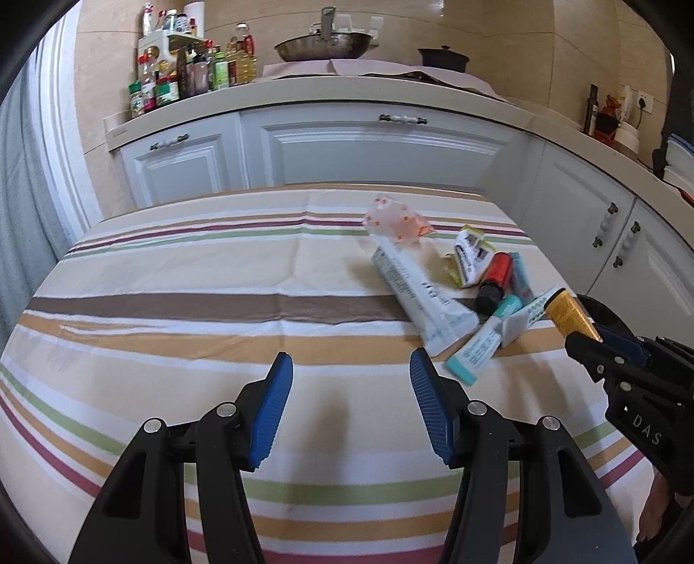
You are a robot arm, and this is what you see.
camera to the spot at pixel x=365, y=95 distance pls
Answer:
around 0.482 metres
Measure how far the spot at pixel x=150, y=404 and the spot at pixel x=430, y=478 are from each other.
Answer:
around 0.177 metres
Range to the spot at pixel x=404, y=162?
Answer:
around 0.625 metres
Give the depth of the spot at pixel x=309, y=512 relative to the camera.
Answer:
around 0.096 metres
